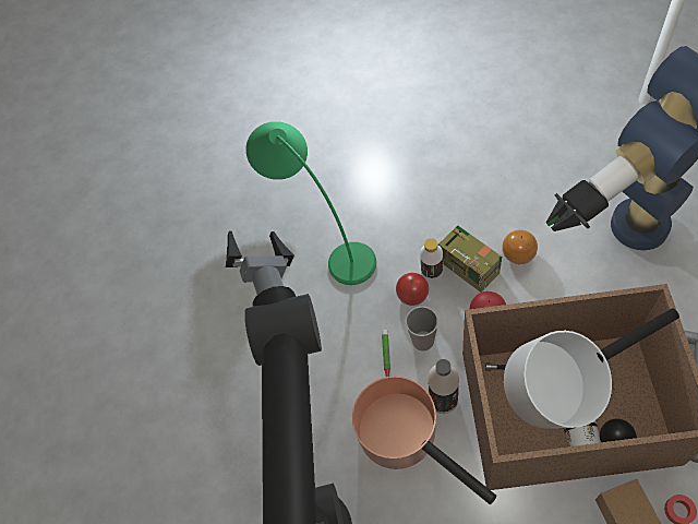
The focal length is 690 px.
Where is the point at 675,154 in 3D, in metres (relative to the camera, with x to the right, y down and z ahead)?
(0.561, -0.185, 1.149)

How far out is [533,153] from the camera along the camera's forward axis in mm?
1786

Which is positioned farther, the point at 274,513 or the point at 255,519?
the point at 255,519

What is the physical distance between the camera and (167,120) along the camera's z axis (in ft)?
6.565

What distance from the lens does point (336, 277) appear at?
1.649 m

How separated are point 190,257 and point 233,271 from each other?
4.95 inches

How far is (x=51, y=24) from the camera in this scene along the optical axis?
228.0 cm

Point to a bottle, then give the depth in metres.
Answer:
(431,260), 1.552 metres

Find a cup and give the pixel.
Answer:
[422,325]

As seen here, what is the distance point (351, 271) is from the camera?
1650 mm

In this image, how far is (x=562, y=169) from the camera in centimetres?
174.8

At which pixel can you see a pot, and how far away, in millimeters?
[402, 428], 1454 millimeters

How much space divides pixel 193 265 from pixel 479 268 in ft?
2.327

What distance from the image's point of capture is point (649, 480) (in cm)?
134.0

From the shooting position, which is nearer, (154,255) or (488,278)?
(488,278)

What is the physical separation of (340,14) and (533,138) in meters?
0.760

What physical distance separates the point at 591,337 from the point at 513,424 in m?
0.262

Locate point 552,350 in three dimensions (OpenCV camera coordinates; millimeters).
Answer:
(390, 170, 1295)

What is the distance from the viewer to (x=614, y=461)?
125.7 cm

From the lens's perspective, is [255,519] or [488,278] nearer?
[255,519]
